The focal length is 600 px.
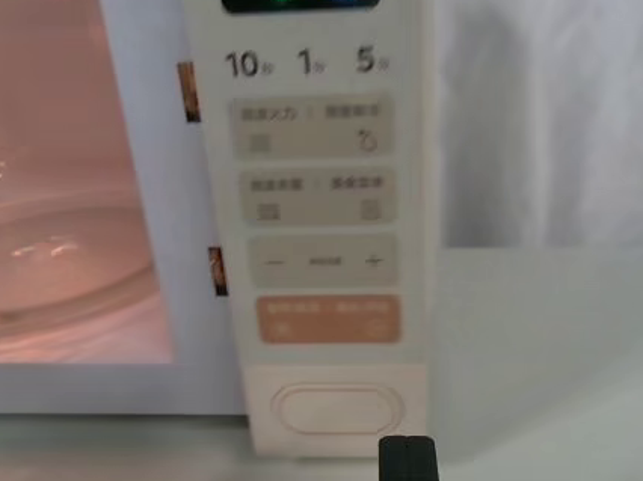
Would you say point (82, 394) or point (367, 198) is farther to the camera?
point (82, 394)

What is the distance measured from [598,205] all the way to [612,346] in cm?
23.7

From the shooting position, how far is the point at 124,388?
1.004ft

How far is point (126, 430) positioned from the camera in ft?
1.06

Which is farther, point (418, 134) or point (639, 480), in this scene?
point (639, 480)

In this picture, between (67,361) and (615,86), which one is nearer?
(67,361)

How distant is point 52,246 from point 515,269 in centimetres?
34.1

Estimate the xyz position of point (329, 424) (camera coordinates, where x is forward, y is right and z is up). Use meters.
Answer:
(0.267, 0.004, -0.083)

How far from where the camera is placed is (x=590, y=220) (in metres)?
0.56

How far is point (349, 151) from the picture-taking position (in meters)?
0.21

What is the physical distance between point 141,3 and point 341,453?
203 millimetres

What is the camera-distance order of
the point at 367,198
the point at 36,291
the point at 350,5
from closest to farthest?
1. the point at 350,5
2. the point at 367,198
3. the point at 36,291

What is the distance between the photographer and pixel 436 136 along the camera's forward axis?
55.1 centimetres

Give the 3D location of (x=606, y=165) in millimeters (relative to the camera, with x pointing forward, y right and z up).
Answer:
(534, 267, 71)

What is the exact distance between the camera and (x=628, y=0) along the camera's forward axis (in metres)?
0.48

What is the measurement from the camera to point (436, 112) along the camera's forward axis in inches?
21.35

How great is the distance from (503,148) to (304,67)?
0.38 m

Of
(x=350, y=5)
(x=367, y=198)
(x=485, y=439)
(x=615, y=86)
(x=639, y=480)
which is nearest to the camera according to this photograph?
(x=350, y=5)

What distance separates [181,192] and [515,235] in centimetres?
42.2

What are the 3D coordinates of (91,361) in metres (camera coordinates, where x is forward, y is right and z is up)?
(0.305, -0.114, -0.060)

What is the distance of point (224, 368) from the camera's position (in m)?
0.28

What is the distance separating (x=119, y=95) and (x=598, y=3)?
1.408ft

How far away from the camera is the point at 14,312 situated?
1.165 feet
